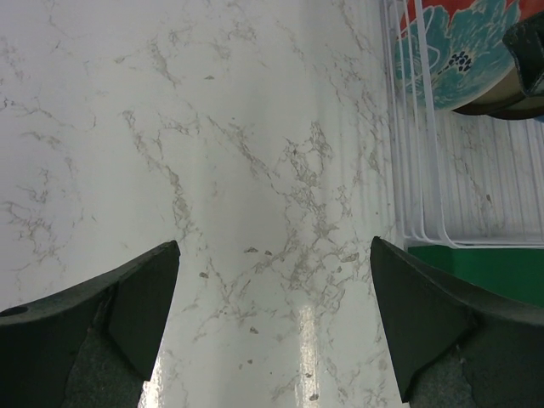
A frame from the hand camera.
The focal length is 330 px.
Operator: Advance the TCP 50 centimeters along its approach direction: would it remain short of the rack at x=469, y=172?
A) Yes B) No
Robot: B) No
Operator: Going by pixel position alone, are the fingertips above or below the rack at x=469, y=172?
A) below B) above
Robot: A) below
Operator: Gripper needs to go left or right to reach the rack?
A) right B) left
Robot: A) right
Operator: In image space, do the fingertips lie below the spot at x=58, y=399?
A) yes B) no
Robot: B) no
